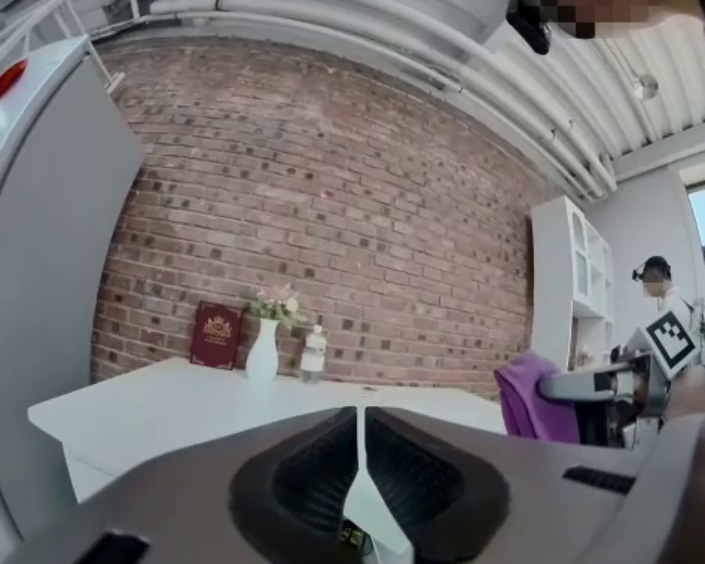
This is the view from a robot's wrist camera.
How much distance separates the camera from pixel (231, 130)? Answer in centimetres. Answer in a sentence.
I'd estimate 85.3 cm.
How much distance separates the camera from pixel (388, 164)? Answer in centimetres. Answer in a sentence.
I'd estimate 105.0 cm.
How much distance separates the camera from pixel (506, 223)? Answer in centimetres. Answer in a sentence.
I'd estimate 125.4 cm.
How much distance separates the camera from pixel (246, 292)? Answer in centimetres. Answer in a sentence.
I'd estimate 79.2 cm.
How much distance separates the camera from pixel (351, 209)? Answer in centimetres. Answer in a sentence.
I'd estimate 95.9 cm.
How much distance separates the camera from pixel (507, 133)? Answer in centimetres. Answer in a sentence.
I'd estimate 137.7 cm.
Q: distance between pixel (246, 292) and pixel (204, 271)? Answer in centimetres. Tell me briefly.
Just about 17.9 cm.
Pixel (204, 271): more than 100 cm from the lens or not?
Nope.
